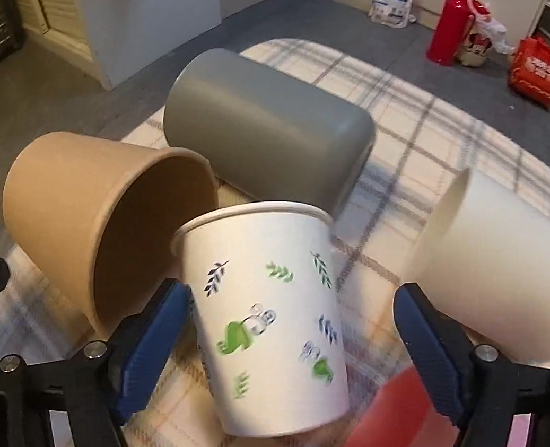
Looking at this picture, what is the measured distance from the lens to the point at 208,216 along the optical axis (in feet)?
0.375

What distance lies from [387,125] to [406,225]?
0.086m

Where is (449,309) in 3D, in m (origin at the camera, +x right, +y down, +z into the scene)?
(0.076, 0.039, 0.126)

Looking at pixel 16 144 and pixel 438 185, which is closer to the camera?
pixel 438 185

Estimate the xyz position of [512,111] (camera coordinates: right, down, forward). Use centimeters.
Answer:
(98.5, -44.7, 103.4)

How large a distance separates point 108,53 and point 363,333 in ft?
3.898

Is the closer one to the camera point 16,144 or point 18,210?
point 18,210

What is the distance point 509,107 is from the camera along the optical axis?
1045 mm

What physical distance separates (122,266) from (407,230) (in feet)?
0.534

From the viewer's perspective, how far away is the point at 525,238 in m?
0.108

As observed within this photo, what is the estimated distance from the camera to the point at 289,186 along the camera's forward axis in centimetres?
14.7

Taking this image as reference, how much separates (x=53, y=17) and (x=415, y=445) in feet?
5.724

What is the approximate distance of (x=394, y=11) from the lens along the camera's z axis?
124.8cm

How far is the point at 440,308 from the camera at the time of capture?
0.425 ft

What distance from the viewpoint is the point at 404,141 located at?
222mm

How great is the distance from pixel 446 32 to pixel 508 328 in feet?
4.509

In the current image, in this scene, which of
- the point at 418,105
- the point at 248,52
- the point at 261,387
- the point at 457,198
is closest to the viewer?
the point at 261,387

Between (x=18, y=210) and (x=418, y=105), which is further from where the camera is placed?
(x=418, y=105)

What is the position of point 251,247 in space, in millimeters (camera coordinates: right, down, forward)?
(-8, 8, 109)

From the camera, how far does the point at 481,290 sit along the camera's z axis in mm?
112

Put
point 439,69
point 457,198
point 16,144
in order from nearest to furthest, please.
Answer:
point 457,198, point 16,144, point 439,69

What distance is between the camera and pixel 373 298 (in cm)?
16.8

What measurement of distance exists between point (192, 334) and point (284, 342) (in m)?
0.075
